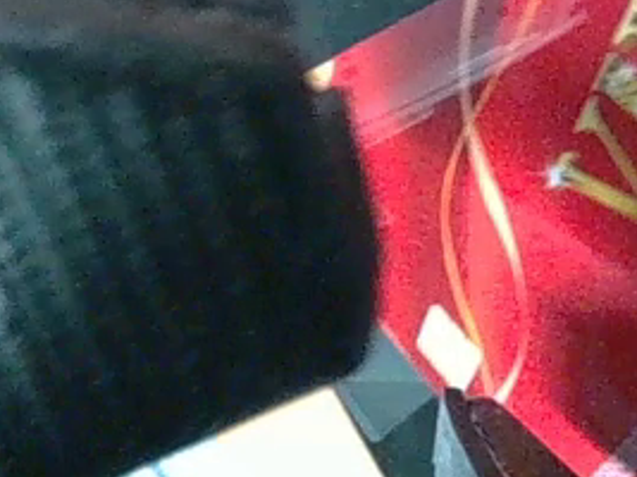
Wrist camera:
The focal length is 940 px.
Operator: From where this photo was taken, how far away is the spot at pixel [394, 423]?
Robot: 15.3 cm
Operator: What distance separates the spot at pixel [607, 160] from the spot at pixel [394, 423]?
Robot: 8.4 cm
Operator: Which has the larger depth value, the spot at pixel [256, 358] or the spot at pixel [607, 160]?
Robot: the spot at pixel [607, 160]
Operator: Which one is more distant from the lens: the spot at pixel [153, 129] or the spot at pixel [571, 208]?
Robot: the spot at pixel [571, 208]
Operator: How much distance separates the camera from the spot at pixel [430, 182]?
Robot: 10.3 cm
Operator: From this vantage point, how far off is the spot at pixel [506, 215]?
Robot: 9.4 cm
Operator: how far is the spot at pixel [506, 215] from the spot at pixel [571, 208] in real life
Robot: 1.0 cm
